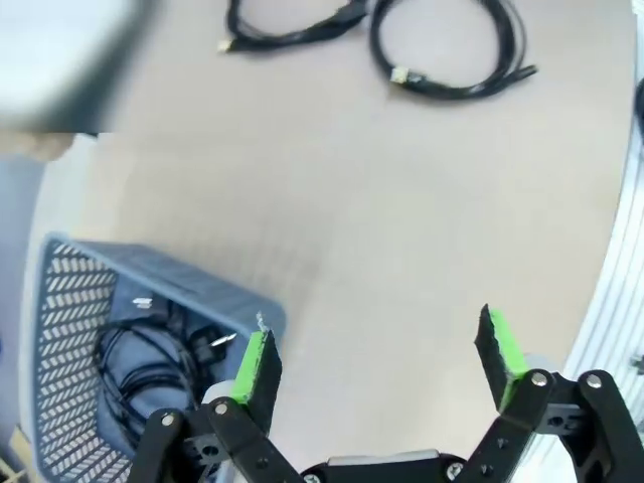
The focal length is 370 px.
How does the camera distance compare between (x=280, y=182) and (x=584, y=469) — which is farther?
(x=280, y=182)

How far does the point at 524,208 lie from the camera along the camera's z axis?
32.4 centimetres

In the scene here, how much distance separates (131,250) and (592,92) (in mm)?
519

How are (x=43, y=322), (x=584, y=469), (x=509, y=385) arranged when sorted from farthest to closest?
(x=43, y=322), (x=509, y=385), (x=584, y=469)

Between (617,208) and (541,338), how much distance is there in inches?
6.67

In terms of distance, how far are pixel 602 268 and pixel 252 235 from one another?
0.376 m

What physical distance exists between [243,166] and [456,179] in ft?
0.689

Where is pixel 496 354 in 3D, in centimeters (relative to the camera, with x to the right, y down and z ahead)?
(5.9, 3.6, 11.2)

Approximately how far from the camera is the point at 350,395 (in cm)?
35.1

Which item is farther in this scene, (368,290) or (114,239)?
(114,239)

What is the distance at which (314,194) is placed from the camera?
34.8cm

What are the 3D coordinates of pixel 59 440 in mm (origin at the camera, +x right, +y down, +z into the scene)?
(-319, 232, 312)

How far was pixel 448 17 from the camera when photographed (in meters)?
0.322

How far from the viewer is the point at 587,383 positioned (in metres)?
0.081

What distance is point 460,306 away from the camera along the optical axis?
336mm

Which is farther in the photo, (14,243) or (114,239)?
(14,243)

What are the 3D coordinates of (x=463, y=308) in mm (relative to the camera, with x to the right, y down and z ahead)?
(135, 59, 336)

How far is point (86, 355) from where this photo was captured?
0.345m

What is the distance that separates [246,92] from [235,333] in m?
0.249

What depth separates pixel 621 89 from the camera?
0.300m

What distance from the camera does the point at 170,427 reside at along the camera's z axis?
88mm

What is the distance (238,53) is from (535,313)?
41.5 centimetres

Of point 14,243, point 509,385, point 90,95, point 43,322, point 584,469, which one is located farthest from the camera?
point 14,243
